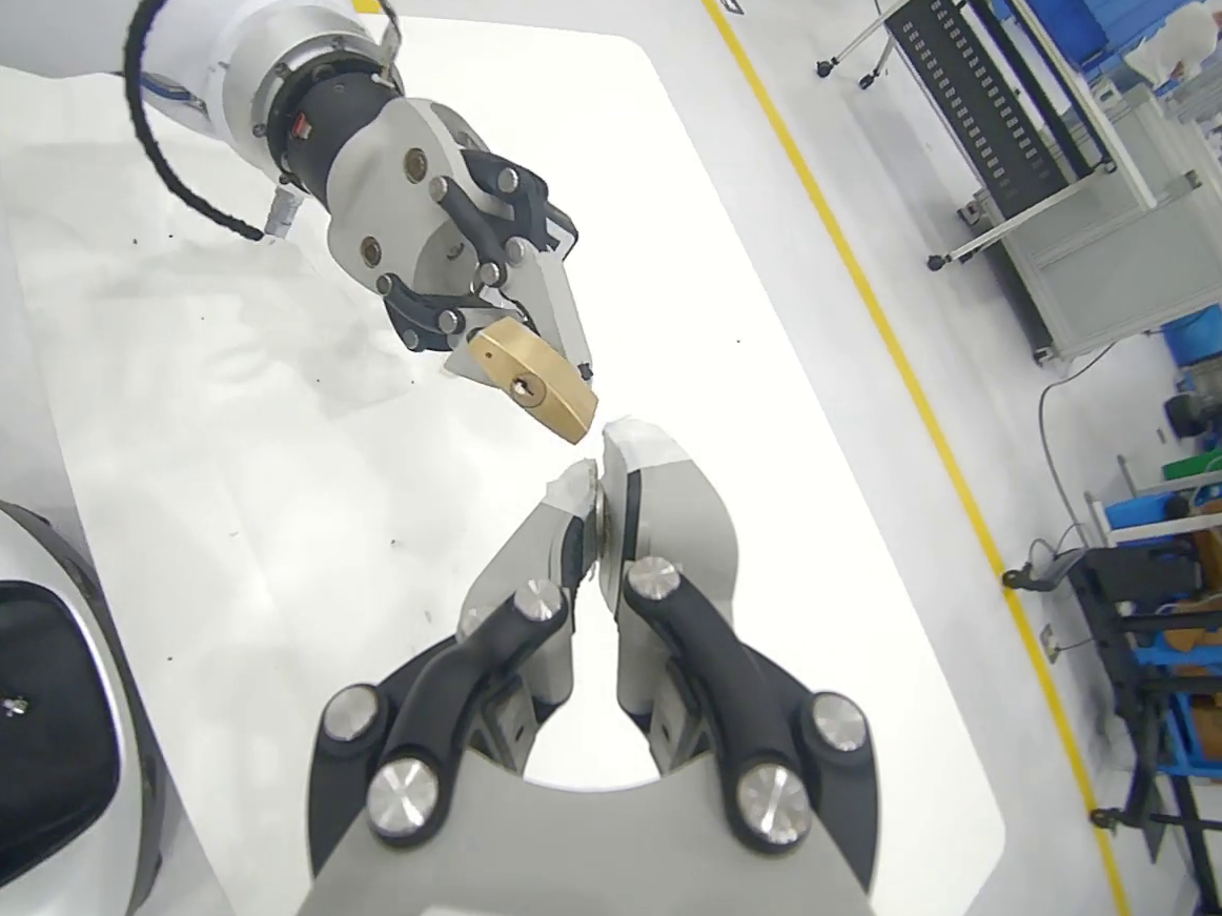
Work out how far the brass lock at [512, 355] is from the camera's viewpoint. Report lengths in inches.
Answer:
6.1 in
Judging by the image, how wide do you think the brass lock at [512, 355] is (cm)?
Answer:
2.2 cm
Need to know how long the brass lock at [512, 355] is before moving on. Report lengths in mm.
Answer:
46 mm
